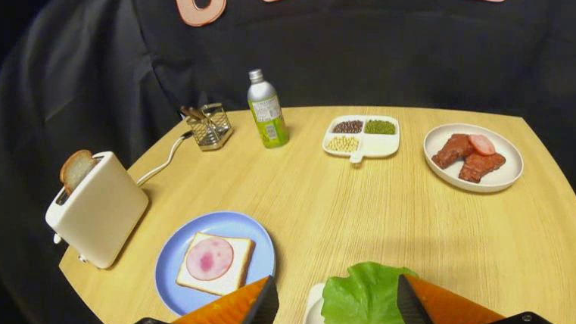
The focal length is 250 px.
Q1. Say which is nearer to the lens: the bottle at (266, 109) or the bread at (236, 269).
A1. The bread is in front.

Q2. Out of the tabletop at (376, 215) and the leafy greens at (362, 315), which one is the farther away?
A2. The more distant is the tabletop.

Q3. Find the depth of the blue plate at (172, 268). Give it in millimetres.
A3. I'd say 334 mm.

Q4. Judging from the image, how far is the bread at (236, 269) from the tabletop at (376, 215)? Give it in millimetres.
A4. My estimate is 219 mm.

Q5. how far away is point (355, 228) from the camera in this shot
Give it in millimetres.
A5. Approximately 334 mm.

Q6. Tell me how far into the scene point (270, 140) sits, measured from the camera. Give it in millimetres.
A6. It's 559 mm away.

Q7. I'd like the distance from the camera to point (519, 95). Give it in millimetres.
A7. Around 455 mm.

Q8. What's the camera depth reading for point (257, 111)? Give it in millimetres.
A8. Point (257, 111) sits about 513 mm away.

